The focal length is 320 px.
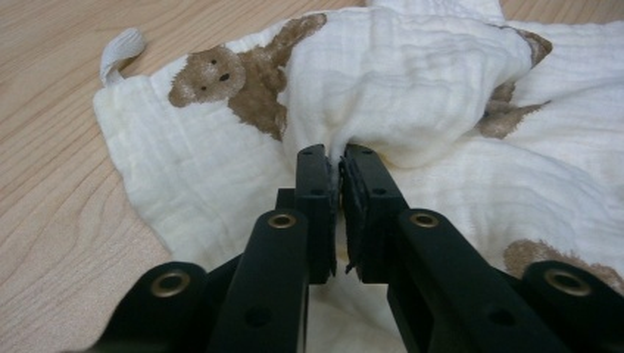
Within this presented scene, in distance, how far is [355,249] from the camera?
0.08 meters

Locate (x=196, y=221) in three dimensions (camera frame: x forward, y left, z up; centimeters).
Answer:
(12.1, 4.4, -1.7)

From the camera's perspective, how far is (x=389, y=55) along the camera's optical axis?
0.12 m

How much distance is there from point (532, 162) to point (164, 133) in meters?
0.15

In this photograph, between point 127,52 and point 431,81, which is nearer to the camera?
point 431,81

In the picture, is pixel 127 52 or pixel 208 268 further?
pixel 127 52

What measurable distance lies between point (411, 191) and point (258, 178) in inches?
2.25

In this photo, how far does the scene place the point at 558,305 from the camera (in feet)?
0.17

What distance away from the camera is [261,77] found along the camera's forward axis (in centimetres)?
14.0

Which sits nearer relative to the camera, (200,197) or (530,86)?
(200,197)

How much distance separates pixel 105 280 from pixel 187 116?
0.232 ft

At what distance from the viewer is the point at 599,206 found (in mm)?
119

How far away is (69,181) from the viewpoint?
12.3 cm

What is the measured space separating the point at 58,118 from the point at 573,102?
0.760 feet

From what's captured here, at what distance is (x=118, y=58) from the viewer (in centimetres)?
14.5

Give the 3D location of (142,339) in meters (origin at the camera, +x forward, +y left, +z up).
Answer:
(0.048, 0.026, -0.025)

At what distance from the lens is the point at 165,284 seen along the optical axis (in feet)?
0.19

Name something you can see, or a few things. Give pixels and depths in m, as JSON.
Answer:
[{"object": "cloth", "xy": [411, 81], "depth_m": 0.115}]
